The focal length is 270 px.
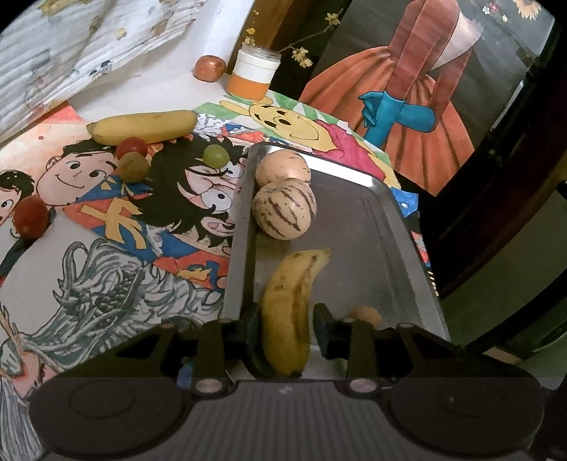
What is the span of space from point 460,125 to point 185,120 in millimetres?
822

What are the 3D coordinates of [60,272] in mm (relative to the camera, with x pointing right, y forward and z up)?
(-141, 119, -16)

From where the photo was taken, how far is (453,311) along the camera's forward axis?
729 mm

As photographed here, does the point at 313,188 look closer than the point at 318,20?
Yes

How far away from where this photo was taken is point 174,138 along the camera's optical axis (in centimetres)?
26.4

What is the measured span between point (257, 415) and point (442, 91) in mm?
890

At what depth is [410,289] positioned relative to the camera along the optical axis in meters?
0.247

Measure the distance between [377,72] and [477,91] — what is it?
34.4 cm

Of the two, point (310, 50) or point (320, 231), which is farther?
point (310, 50)

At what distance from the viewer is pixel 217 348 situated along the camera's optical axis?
0.080 m

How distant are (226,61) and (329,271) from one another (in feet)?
1.763

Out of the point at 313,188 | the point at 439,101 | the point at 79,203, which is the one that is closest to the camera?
the point at 79,203

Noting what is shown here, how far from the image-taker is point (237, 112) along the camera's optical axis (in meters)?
0.389

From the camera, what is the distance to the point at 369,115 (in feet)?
2.314

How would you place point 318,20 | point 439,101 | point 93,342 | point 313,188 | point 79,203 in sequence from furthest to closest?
point 439,101 → point 318,20 → point 313,188 → point 79,203 → point 93,342

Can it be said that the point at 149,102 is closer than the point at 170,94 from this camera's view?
Yes

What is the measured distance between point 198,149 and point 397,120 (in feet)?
2.219

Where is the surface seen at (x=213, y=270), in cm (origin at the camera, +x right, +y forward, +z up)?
(-5.0, 18.1, -1.7)

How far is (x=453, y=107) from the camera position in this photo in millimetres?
616

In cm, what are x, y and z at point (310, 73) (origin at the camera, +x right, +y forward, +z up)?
(7.6, 65.0, 50.8)

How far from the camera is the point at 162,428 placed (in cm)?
4.1

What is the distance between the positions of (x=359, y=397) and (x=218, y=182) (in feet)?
0.759

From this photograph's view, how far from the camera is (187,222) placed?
0.654ft
